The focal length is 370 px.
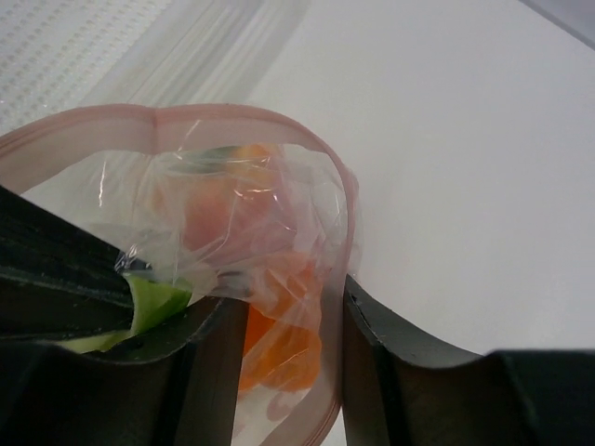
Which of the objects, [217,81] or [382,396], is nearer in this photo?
[382,396]

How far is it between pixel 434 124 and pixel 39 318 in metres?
0.435

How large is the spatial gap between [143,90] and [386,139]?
0.266 metres

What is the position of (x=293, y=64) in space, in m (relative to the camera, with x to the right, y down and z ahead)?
(-0.005, -0.183, 0.410)

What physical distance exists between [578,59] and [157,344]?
638 mm

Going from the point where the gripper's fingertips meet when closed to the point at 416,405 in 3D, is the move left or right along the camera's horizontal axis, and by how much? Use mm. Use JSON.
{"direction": "right", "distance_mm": 21}

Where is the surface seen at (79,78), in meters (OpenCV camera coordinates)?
(-0.220, -0.149, 0.364)

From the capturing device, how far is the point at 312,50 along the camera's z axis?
417 millimetres

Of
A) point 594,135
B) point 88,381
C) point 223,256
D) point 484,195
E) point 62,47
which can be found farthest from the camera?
point 594,135

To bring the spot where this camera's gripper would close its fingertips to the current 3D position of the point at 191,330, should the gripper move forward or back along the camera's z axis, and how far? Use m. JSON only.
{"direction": "back", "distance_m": 0.063}

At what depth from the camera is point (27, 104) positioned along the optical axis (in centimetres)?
35.0

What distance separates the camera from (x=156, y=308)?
0.308ft

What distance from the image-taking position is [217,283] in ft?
0.382

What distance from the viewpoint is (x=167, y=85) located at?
1.245ft

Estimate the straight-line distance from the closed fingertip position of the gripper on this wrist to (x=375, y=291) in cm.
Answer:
25.1

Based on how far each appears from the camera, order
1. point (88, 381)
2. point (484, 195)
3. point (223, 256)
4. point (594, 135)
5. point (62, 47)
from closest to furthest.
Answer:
point (88, 381) < point (223, 256) < point (62, 47) < point (484, 195) < point (594, 135)

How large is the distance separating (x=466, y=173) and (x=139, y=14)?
40.4 cm

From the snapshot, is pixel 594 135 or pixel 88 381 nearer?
pixel 88 381

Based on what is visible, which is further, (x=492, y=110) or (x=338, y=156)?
(x=492, y=110)

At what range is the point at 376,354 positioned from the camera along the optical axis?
7.2 cm

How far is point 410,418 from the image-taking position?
0.181 ft

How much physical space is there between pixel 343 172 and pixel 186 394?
343 mm

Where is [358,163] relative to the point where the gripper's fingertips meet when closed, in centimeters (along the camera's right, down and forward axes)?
(7.1, -9.0, 25.3)

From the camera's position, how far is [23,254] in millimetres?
71

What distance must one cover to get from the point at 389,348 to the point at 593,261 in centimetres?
49.6

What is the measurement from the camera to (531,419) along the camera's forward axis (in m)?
0.030

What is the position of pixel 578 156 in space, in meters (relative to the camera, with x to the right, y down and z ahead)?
(0.360, -0.089, 0.460)
